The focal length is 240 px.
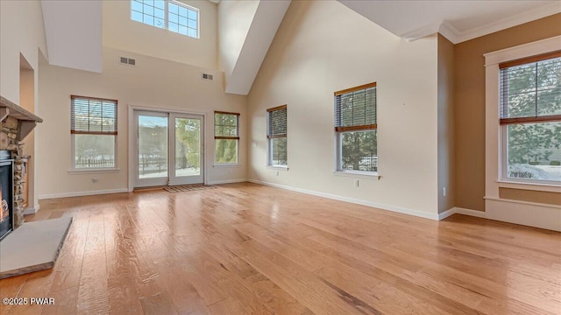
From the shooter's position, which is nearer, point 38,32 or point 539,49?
point 539,49

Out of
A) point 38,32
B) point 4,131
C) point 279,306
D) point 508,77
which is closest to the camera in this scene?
point 279,306

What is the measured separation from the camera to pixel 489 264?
205 centimetres

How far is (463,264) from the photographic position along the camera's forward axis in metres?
2.05

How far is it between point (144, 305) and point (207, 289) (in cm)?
38

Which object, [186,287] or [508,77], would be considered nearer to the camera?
[186,287]

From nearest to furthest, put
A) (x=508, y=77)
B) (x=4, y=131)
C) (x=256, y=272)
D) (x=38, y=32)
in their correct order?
(x=256, y=272), (x=4, y=131), (x=508, y=77), (x=38, y=32)

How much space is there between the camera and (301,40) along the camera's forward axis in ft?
18.0

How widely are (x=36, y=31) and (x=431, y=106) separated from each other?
237 inches

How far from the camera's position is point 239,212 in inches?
150

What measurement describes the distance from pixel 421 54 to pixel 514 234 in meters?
2.55

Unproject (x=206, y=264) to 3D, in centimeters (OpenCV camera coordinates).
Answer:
(-63, 91, 207)

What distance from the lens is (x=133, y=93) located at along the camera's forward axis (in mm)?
5668

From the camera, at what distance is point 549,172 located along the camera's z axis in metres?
3.00

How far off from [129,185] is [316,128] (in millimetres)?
4453

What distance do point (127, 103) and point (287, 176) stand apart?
406 cm

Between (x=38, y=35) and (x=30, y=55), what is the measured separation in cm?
66

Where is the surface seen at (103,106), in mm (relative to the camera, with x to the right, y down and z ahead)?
(-3897, -1131, 5379)

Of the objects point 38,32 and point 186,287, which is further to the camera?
point 38,32

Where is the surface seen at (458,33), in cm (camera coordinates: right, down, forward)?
(259, -181, 355)

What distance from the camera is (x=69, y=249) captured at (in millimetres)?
2350

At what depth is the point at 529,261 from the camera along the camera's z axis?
213 cm

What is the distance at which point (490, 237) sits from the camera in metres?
2.68
